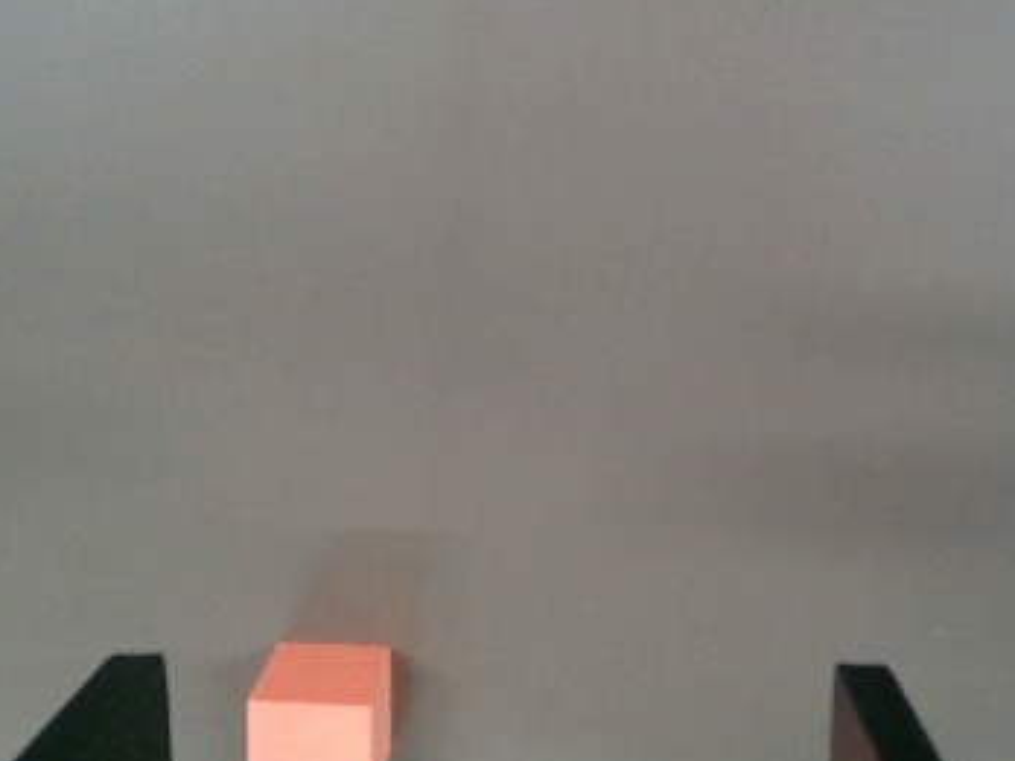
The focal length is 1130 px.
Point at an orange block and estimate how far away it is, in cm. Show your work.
Pixel: (322, 692)
Opposite edges: (248, 727), (387, 734)
Span in the image = √((387 − 248)² + (734 − 727)²) = 139 px
True span ≈ 6.8 cm
Depth = focal length × true span / span in the image = 1130 × 6.8 / 139 = 55.3 cm
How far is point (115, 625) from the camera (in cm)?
59.4
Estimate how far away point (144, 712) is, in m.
0.145
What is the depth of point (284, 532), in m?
0.585
